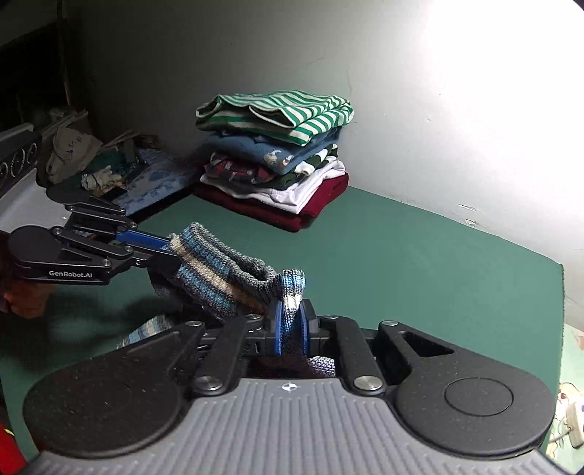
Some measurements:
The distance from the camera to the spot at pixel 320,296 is 0.360 m.
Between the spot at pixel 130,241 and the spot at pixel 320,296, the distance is 0.246 m.
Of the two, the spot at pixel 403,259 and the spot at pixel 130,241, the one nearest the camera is the spot at pixel 130,241.
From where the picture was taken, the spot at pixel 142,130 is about 1.025 m away.
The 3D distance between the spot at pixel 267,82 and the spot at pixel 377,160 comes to 0.321 m.
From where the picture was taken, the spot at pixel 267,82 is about 0.574 m away.
